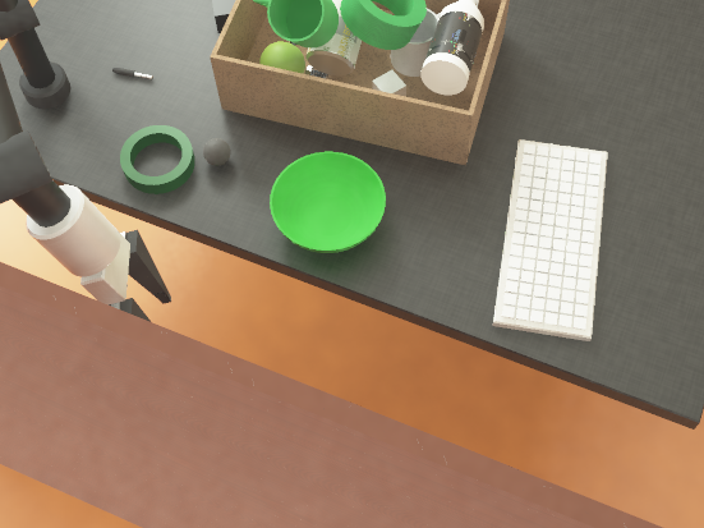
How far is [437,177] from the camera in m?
1.435

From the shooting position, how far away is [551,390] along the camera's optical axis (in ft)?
6.378

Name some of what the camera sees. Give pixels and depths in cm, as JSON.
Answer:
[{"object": "mug", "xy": [300, 14], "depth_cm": 144.3}, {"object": "keyboard", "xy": [552, 240], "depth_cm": 136.5}]

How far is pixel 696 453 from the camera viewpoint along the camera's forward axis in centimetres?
187.7

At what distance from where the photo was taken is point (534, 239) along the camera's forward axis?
4.472 ft

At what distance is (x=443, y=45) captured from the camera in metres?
1.382

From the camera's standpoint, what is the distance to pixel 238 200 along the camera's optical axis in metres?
1.425

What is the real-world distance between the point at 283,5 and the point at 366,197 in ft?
0.984

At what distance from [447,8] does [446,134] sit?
7.60 inches

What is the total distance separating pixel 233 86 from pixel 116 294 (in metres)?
0.495

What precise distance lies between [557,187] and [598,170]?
66mm

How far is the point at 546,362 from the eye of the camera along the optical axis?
1295 millimetres

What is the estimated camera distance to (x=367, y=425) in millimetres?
777

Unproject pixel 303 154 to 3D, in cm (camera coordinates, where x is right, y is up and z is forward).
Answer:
(-7.2, 16.2, 146.0)

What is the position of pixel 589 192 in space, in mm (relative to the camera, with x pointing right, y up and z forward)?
(337, 101, 1397)
